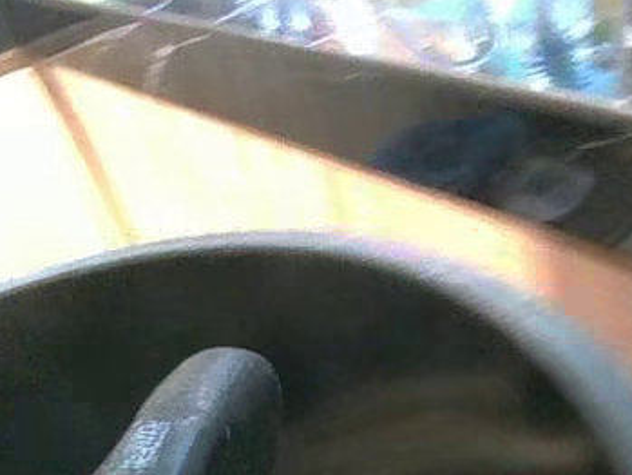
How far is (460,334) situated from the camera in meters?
0.162

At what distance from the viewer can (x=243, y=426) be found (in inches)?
3.23

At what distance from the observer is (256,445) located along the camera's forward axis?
86 millimetres

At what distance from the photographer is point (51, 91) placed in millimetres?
1057

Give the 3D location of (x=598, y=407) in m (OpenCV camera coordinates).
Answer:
(0.047, 0.028, 0.118)

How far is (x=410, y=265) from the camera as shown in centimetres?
16.6

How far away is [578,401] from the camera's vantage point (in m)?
0.126

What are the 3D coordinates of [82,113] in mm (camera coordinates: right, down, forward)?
(-298, -158, 1034)

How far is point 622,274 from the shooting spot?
17.43 inches

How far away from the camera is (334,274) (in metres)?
0.181

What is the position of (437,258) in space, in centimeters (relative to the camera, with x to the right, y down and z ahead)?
(2.8, 0.5, 16.8)

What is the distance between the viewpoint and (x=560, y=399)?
13.5 centimetres
